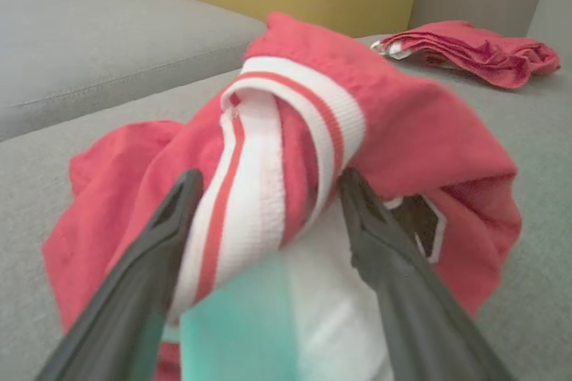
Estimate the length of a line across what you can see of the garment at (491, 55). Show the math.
Actual size ≈ 18.0 cm
Edges: (401, 32), (552, 72)
Apparent size = √((552 - 401)² + (72 - 32)²) = 156 px
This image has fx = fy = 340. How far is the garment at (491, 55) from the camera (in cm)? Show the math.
Distance = focal length · actual size / apparent size = 340 · 18.0 / 156 = 39.2 cm
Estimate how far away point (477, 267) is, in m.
0.133
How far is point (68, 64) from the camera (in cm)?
48.8
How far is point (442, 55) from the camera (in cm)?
38.8
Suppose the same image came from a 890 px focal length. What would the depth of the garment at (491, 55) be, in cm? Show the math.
Distance = focal length · actual size / apparent size = 890 · 18.0 / 156 = 102.7 cm
